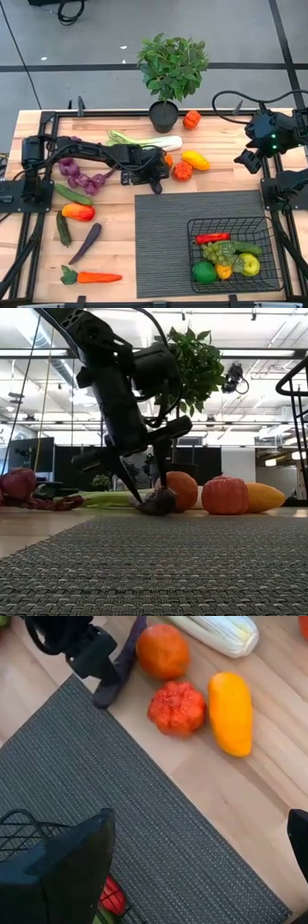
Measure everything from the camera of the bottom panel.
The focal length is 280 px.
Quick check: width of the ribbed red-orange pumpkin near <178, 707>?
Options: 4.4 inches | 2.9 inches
2.9 inches
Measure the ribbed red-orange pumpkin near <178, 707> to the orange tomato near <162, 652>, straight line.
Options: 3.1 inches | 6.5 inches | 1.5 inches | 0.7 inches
3.1 inches
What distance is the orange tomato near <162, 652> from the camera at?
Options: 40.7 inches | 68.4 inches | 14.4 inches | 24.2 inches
14.4 inches
